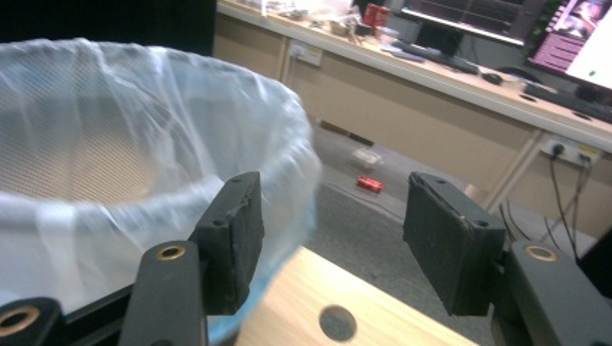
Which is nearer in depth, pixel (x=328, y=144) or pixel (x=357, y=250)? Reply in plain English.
Depth-wise, of pixel (x=328, y=144) and pixel (x=357, y=250), the nearer is pixel (x=357, y=250).

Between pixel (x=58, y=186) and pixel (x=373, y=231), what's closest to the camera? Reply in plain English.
The nearer to the camera, of pixel (x=58, y=186) and pixel (x=373, y=231), is pixel (x=58, y=186).

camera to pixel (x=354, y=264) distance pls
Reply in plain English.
In this image, the depth of pixel (x=354, y=264) is roughly 1.33 m.

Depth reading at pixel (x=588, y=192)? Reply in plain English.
Pixel (x=588, y=192) has a depth from the camera of 1.21 m.

